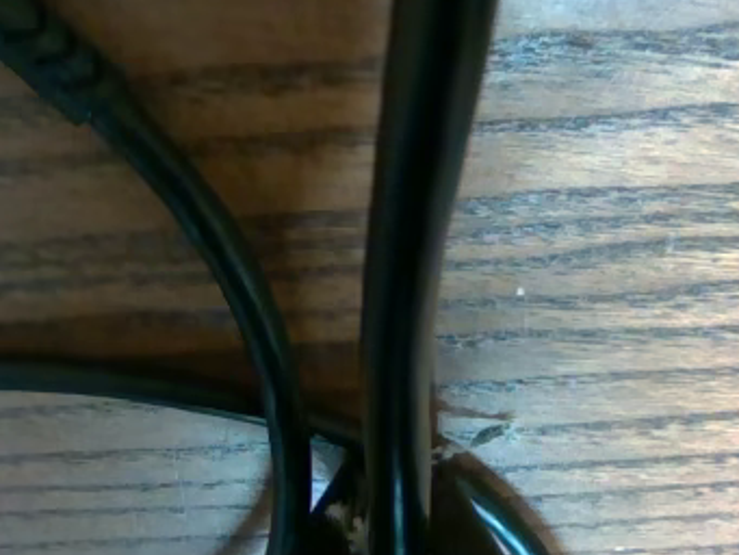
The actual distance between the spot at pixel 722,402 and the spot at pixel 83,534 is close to 0.09 metres.
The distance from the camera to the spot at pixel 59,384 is 0.09 metres.
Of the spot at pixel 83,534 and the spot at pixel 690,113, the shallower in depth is the spot at pixel 690,113.
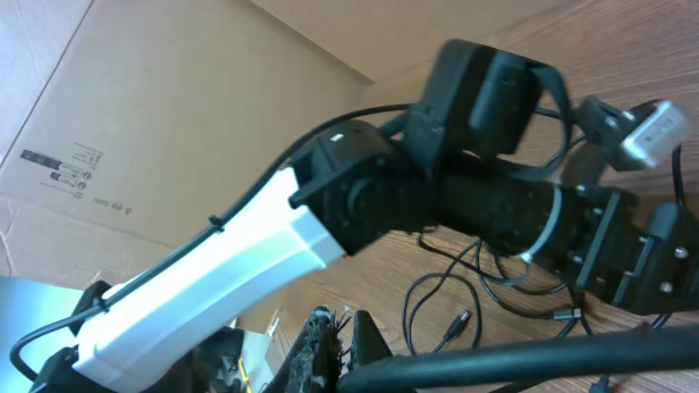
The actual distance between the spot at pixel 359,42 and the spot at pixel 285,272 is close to 0.75 metres.
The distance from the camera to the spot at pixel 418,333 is 0.54 metres.
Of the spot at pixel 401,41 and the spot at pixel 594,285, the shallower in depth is the spot at pixel 594,285.
